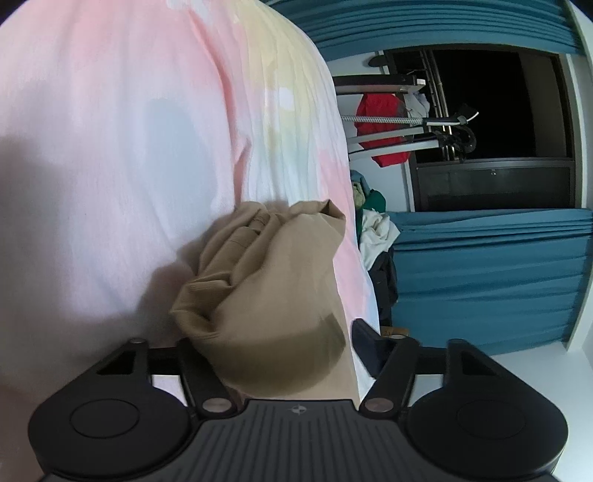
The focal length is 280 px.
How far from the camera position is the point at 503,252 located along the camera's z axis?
4.990ft

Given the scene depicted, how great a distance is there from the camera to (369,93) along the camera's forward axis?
42.24 inches

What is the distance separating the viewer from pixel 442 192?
1702 millimetres

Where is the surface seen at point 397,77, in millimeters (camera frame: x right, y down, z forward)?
(327, -587, 734)

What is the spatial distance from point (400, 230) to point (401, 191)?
0.252m

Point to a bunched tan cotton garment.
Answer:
(270, 296)

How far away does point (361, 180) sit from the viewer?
147.3 centimetres

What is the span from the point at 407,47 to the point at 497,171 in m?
1.066

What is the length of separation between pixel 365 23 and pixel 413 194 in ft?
3.790

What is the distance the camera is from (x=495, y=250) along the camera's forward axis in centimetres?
153.2

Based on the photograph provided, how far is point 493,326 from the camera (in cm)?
177.0

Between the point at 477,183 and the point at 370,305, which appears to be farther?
the point at 477,183

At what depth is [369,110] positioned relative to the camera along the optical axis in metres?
1.132

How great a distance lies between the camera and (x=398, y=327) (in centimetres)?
201.6

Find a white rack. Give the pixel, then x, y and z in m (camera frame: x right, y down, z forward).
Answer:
(395, 149), at (0.394, -0.427, 1.025)

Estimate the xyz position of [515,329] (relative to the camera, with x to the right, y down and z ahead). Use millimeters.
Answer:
(1807, 630, 1704)

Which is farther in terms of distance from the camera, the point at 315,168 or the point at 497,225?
the point at 497,225

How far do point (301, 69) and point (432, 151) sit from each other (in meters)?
1.709

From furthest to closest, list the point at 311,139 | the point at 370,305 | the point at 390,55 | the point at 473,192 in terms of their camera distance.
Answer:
1. the point at 473,192
2. the point at 390,55
3. the point at 370,305
4. the point at 311,139
